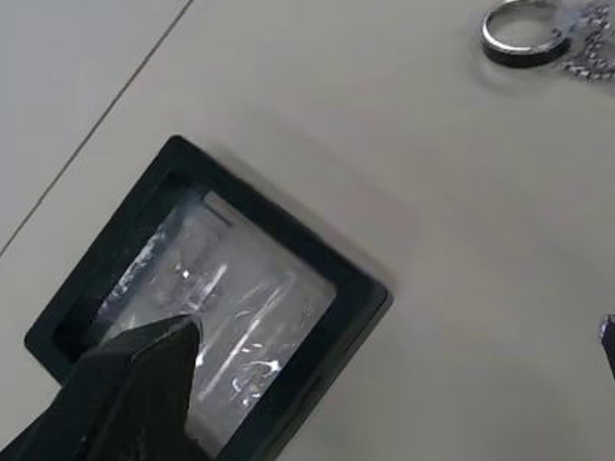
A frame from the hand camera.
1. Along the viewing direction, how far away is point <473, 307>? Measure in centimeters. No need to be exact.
Approximately 14 cm
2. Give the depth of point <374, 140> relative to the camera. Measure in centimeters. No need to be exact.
Approximately 16 cm
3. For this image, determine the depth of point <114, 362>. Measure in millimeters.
Approximately 75 mm
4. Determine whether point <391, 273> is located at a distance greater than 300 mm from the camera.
No
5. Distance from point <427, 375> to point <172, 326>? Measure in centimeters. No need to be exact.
Approximately 7 cm
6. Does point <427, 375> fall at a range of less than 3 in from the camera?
No
